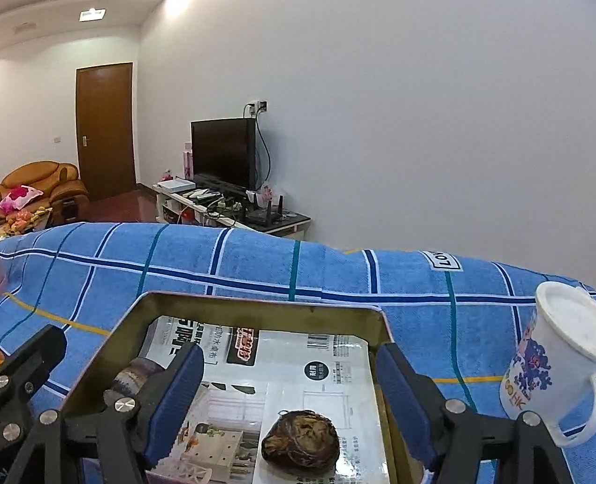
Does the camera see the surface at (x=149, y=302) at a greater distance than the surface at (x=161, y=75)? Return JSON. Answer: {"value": false}
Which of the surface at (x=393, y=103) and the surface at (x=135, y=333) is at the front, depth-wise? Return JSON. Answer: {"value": "surface at (x=135, y=333)"}
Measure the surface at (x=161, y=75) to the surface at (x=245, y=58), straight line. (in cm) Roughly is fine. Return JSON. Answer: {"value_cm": 170}
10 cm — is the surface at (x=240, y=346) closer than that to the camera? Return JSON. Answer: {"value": false}
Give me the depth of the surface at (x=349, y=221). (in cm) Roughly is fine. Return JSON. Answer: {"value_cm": 143}
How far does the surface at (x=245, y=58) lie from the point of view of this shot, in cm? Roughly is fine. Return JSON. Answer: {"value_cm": 166}
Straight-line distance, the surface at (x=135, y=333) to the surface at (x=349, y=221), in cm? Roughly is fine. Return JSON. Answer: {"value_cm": 130}
